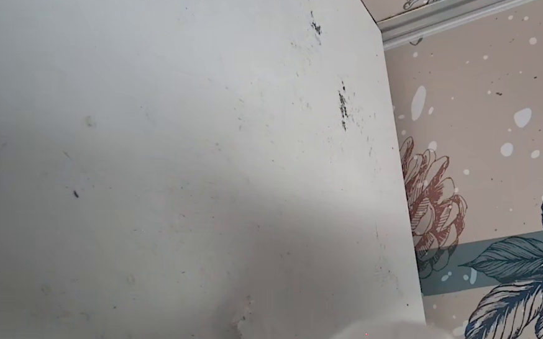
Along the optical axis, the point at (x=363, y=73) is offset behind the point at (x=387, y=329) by 58.2 centimeters.
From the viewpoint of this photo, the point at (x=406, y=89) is 85.0 centimeters away.
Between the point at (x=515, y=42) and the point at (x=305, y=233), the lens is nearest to the point at (x=305, y=233).
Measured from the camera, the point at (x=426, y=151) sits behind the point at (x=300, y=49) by 34.9 centimeters.
